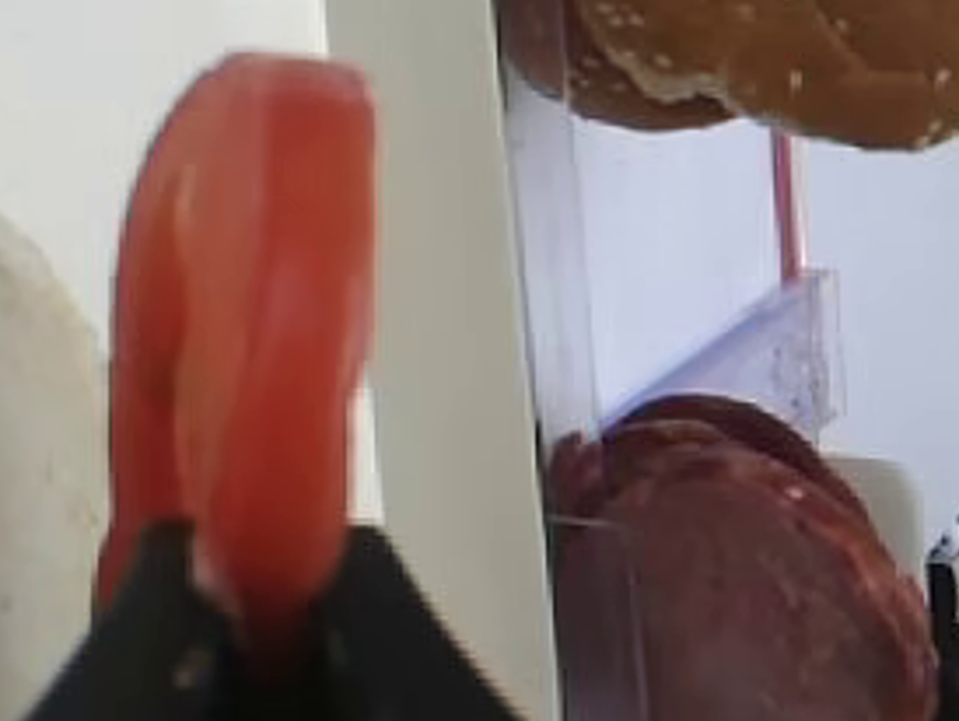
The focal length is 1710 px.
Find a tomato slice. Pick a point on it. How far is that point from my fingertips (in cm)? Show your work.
Where the fingertips would meet: pixel (271, 645), depth ≈ 12.1 cm
Tomato slice: pixel (246, 243), depth ≈ 10.8 cm
Ahead = object depth - fingertip depth = 10.8 - 12.1 = -1.3 cm
Right of the fingertips ≈ -0.2 cm
Down from the fingertips ≈ -2.8 cm
Distance = √(ahead² + right² + down²) = √((-1.3)² + (-0.2)² + (-2.8)²) = 3.1 cm
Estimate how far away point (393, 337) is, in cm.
26.5
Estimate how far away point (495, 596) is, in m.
0.269
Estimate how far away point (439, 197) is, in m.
0.257
